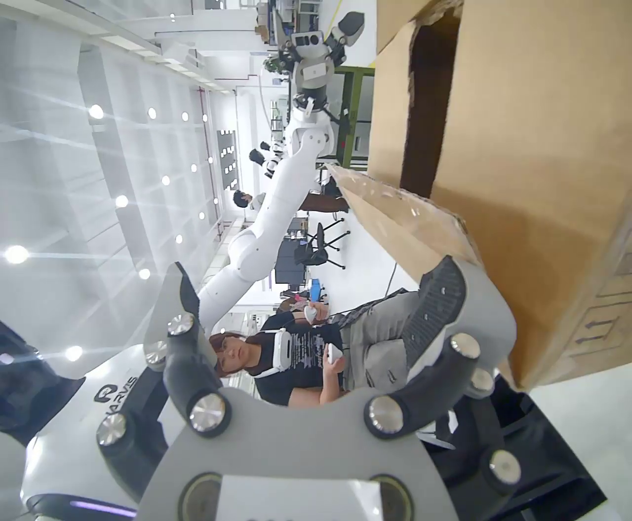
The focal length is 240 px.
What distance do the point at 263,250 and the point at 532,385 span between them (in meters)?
0.50

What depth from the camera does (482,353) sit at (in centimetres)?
7.0

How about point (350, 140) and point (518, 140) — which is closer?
point (518, 140)

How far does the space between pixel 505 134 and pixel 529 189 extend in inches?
1.36

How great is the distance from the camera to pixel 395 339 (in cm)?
93.8

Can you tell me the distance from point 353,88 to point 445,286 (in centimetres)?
175.1

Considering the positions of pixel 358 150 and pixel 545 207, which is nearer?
pixel 545 207

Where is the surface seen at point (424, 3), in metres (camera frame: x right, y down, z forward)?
(0.099, -0.211, 0.178)

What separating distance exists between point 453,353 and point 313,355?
1070 millimetres

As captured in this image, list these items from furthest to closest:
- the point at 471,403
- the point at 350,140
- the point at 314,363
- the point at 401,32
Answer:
the point at 350,140 → the point at 314,363 → the point at 401,32 → the point at 471,403

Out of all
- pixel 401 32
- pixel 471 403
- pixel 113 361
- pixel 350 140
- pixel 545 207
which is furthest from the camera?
pixel 350 140

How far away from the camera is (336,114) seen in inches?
70.09

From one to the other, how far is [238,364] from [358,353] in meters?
0.51

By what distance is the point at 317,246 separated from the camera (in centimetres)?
353.7

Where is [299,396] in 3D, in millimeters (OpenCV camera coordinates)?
(-33, 577, 931)

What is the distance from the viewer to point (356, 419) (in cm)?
5.6

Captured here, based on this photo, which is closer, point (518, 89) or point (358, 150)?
point (518, 89)

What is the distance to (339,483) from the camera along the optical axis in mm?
46

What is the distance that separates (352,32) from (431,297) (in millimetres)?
446

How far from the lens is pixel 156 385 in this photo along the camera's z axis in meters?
0.07

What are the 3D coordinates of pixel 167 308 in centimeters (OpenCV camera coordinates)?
(-5.3, 2.1, 8.7)

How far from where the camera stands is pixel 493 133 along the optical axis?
127 mm

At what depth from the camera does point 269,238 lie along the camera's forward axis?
552 millimetres
